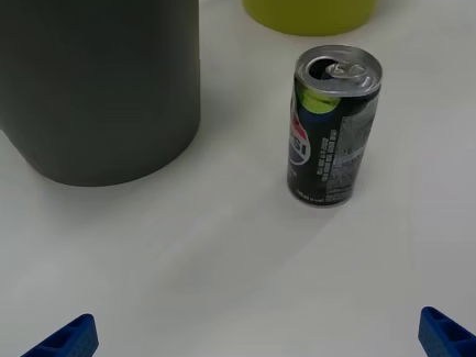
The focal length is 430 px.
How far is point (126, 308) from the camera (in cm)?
27.4
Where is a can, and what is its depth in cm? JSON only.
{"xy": [334, 103], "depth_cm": 24.7}
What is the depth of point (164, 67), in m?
0.281
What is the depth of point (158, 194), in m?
0.330
